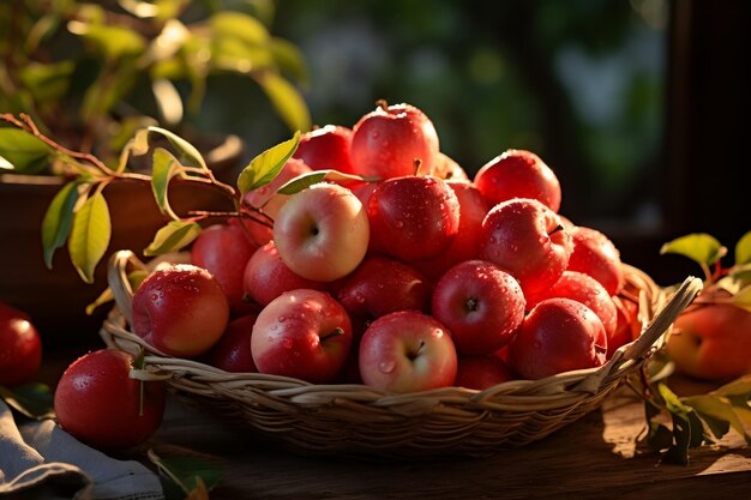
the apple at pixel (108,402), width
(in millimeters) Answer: approximately 68 millimeters
